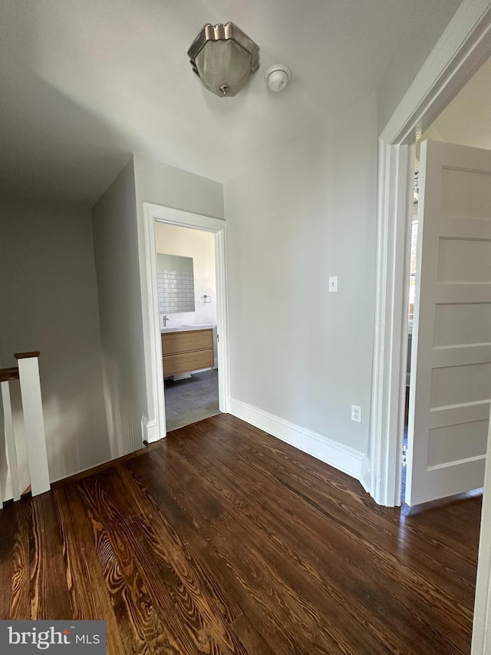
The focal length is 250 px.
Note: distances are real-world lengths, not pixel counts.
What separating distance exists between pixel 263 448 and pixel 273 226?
75.9 inches

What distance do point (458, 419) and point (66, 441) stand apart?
444cm

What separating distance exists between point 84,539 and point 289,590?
1090 mm

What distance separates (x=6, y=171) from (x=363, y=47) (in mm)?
3121

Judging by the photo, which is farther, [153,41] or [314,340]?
[314,340]

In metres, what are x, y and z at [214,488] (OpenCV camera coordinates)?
(-0.21, 1.10, 1.69)

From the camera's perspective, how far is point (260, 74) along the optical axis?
4.41ft

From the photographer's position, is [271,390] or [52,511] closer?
[52,511]

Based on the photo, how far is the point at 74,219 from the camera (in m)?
3.41

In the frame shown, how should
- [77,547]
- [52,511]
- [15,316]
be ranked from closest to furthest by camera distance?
1. [77,547]
2. [52,511]
3. [15,316]

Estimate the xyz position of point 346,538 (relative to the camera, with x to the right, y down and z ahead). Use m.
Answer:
(0.53, 1.11, 1.31)

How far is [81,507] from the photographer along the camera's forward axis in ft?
5.09

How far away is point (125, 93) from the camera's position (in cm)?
147

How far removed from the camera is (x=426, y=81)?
1.00 meters

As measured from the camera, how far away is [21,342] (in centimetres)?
314

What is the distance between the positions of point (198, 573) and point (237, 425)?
56.3 inches

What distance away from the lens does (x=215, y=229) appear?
8.58ft

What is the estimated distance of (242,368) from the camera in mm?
2664

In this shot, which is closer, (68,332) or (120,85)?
(120,85)

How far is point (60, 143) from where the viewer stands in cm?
198

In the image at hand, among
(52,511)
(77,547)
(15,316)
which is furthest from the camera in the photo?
(15,316)

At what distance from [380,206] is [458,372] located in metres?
1.06

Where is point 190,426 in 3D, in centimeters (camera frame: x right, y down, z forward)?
(-57, 103, 258)
